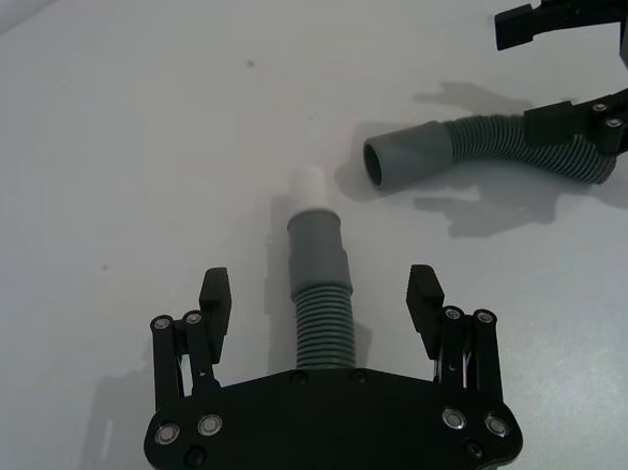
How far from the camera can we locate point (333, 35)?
28.6 cm

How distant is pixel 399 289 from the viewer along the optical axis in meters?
0.186

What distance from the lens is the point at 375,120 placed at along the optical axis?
0.805 ft

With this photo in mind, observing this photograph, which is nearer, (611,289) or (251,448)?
(251,448)

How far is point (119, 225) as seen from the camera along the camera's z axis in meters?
0.176

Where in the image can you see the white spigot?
(308, 185)

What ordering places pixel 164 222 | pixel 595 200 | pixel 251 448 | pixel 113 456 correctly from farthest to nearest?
pixel 595 200 > pixel 164 222 > pixel 113 456 > pixel 251 448

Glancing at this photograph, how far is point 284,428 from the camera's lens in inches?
3.42

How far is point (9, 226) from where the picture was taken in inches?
6.61

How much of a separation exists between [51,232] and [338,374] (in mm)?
136

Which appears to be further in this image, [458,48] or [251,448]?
[458,48]

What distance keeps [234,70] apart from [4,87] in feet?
0.398

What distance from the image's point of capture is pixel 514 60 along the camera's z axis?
0.966ft

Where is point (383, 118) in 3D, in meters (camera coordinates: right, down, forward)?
(0.040, -0.068, 0.247)

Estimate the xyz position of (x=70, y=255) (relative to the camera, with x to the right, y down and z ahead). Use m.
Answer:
(-0.097, 0.008, 0.164)

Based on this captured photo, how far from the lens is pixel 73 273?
0.160m

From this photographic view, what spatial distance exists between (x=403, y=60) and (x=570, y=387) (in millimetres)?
214

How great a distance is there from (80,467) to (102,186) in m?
0.111
